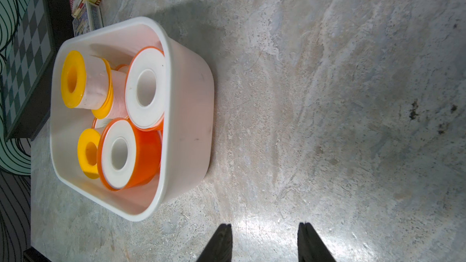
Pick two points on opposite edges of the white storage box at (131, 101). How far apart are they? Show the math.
True size ≈ 16.4 cm
Edge pixels: (127, 219), (135, 18)
Apparent size = √((135 − 127)² + (219 − 18)²) = 201 px
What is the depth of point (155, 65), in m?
0.16
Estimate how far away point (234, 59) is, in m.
0.18
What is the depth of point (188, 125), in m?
0.15
